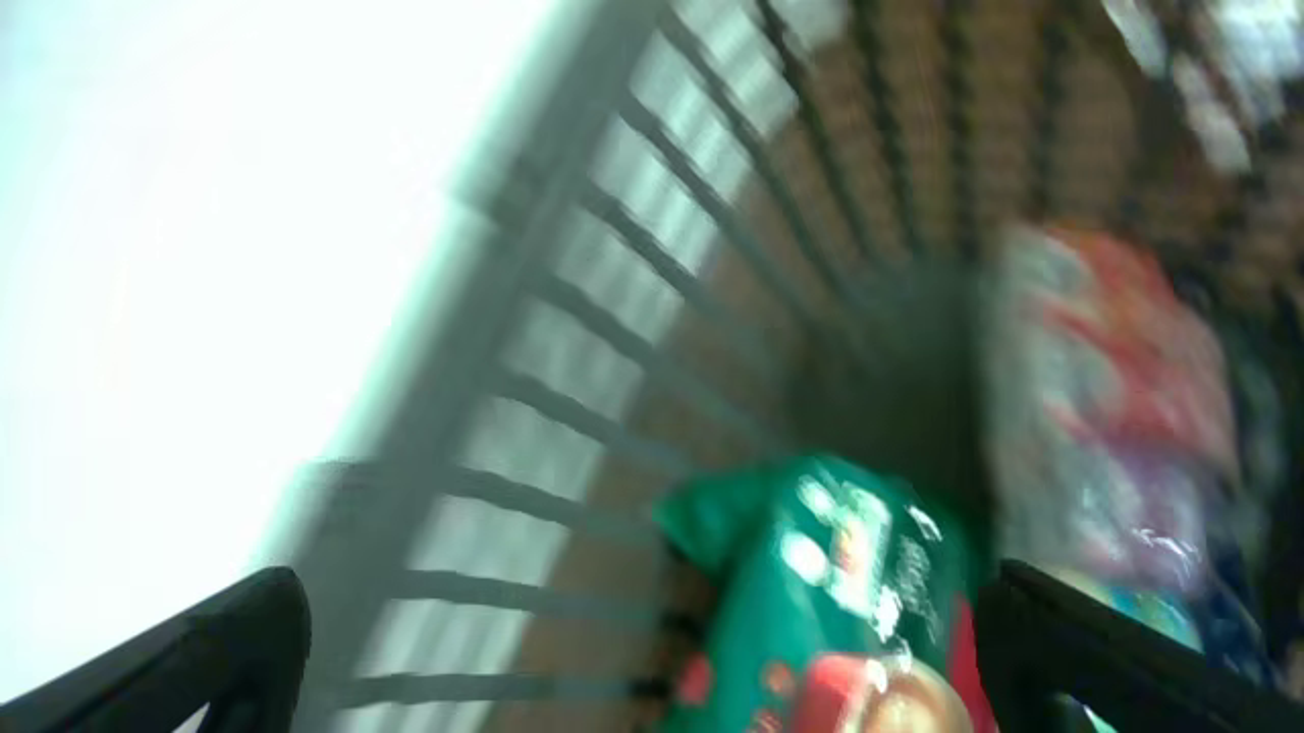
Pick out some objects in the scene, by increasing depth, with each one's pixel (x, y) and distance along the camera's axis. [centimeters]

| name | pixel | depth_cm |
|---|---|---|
| green snack bag | [842, 591] | 26.4 |
| red and white snack bag | [1093, 328] | 28.5 |

